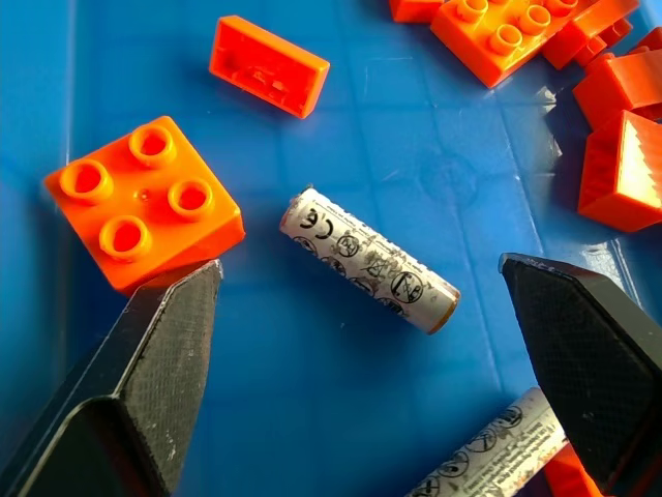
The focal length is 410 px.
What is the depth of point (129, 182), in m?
0.092
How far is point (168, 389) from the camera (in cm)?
6.7
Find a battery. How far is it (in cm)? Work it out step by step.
Pixel: (357, 253)
Opposite edges: (290, 205), (449, 316)
Apparent span = √((449 − 290)² + (316 − 205)²) = 194 px
Physical span ≈ 4.9 cm
Depth = focal length × physical span ÷ apparent span = 410 × 4.9 ÷ 194 = 10.4 cm
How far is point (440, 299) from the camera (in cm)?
10.3
